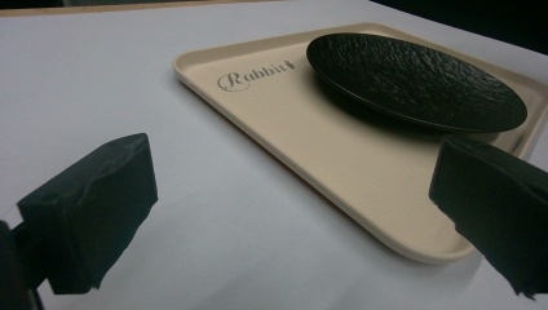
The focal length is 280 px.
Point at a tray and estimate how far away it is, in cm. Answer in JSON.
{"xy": [336, 160], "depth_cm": 19.6}
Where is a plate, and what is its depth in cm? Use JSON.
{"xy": [415, 78], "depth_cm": 30.5}
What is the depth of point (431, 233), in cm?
15.8
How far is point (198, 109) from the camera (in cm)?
22.1
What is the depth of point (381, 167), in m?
0.197
